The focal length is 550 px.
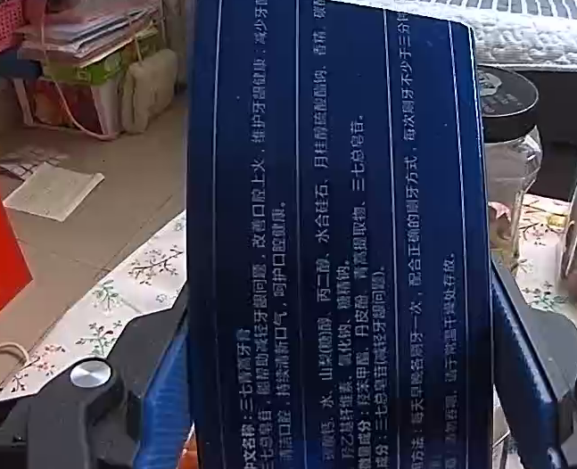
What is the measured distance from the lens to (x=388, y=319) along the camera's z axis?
0.325 feet

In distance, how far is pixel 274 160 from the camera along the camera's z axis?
98mm

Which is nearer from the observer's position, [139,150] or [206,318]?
[206,318]

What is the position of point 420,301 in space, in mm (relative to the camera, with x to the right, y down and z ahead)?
(24, 13, 100)

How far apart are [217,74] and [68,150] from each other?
1246mm

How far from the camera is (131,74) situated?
3.898 feet

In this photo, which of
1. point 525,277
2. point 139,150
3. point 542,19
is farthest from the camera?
point 139,150

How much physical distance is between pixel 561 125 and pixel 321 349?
2.075ft

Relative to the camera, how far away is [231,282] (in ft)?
0.32

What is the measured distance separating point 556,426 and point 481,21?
0.65 metres

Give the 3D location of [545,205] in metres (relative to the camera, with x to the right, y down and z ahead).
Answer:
(0.254, -0.022, 0.507)

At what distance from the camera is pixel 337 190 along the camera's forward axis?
0.325 feet

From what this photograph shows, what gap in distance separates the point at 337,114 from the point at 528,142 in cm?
30.6

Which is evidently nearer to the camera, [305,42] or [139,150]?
[305,42]

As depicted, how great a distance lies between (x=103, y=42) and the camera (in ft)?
3.61

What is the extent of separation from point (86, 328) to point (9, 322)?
46.3 centimetres

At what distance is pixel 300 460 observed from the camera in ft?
0.32

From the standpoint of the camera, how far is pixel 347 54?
100mm

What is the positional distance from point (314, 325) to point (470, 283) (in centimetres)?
3.1

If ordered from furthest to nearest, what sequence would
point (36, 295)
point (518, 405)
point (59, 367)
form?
point (36, 295) > point (59, 367) > point (518, 405)

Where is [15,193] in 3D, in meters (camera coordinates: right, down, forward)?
(-0.590, -0.064, 1.086)

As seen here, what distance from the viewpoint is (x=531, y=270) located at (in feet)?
1.45

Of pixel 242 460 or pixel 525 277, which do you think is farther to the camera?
pixel 525 277
